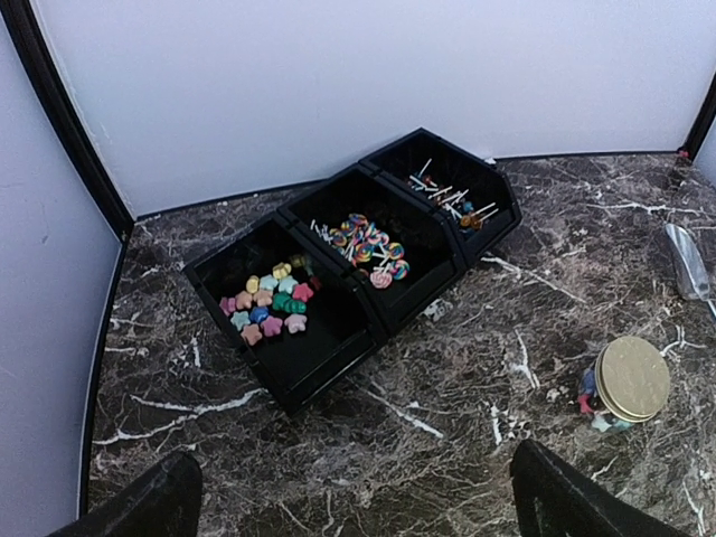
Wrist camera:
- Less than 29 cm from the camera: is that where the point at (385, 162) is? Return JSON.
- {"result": false}
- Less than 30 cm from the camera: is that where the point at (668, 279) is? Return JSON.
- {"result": false}
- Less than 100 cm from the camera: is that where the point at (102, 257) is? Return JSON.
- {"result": true}
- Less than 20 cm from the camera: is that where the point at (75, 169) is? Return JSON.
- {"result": false}
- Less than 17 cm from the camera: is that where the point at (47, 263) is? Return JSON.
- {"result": false}
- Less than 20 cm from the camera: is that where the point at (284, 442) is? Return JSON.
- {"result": false}
